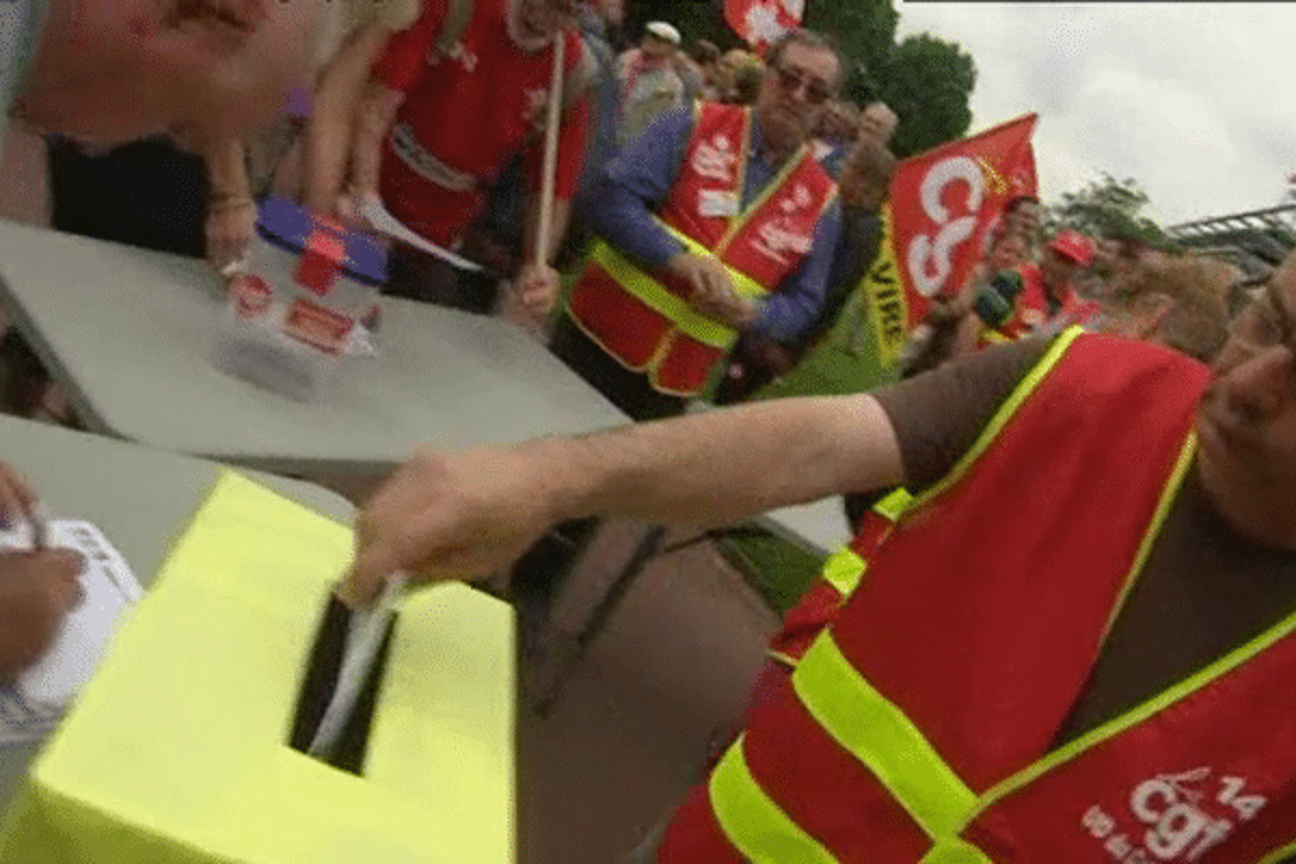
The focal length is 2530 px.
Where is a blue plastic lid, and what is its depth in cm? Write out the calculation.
Location: (301, 227)
Edges: (258, 210), (385, 268)
Apparent span = sqrt((385 - 258)^2 + (268 - 210)^2) = 140 px
Physical span: about 22.1 cm
Depth = focal length * physical span / apparent span = 2530 * 22.1 / 140 = 399.4 cm
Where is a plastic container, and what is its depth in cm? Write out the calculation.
Location: (299, 301)
Edges: (258, 383), (335, 221)
Apparent span = sqrt((335 - 258)^2 + (383 - 221)^2) = 179 px
Physical span: about 28.5 cm
Depth = focal length * physical span / apparent span = 2530 * 28.5 / 179 = 402.8 cm
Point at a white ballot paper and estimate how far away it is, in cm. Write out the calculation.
Location: (411, 236)
Edges: (359, 208), (478, 271)
Apparent span = sqrt((478 - 359)^2 + (271 - 208)^2) = 135 px
Physical span: about 24.2 cm
Depth = focal length * physical span / apparent span = 2530 * 24.2 / 135 = 453.5 cm
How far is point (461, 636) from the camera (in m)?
2.543
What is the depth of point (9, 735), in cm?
251.6
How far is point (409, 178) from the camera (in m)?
4.901
